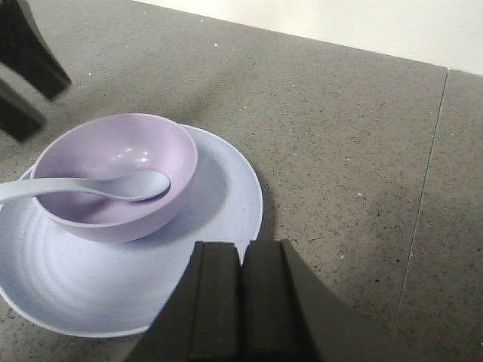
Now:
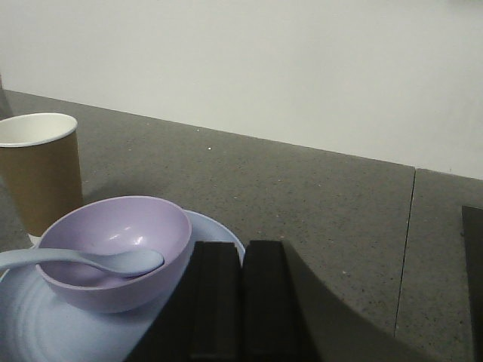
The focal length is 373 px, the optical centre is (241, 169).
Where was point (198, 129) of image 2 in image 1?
[203, 19]
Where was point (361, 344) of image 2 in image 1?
on the gripper
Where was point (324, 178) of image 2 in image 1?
[344, 82]
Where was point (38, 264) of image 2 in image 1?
[34, 197]
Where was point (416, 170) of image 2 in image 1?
[448, 71]
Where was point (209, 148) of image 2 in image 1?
[215, 45]
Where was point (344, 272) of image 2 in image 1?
[359, 194]
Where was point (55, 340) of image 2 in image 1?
[65, 268]
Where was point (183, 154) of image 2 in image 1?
[186, 53]
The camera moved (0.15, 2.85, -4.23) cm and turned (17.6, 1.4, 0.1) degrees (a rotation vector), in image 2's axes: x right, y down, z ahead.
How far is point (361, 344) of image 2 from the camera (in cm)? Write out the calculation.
In image 1: it moves with the camera, so can't triangulate
Depth ≈ 6.7 cm
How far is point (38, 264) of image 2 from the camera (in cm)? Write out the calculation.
In image 1: (34, 197)
Lens distortion: small
Corrected for the turn = (34, 197) rotated by (-17.6, -1.4, -0.1) degrees = (6, 321)
Disparity in y = 321 − 264 = 57 px
Pixels from centre = 321 − 169 = 152 px
Depth = (focal length × move down − pixels from centre × move ahead) ÷ disparity = (373 × 2.85 − 152 × (-4.23)) ÷ 57 = (1063.05 − (-642.96)) ÷ 57 = 1706.01 ÷ 57 = 29.9 cm
